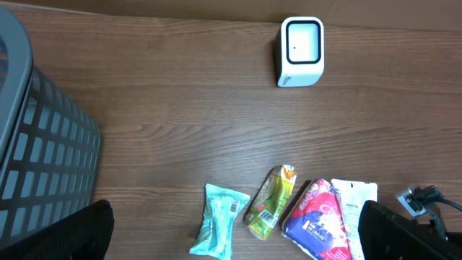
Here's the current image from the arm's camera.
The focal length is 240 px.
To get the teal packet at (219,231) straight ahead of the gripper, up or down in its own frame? You'd move down.
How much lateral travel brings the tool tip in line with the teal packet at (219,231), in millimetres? Best guess: 23 millimetres left.
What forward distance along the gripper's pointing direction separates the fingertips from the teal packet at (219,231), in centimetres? It's 22.1 centimetres.
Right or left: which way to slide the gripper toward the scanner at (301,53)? From what I can see, right.
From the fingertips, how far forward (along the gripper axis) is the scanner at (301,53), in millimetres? 419 millimetres along the approach axis.
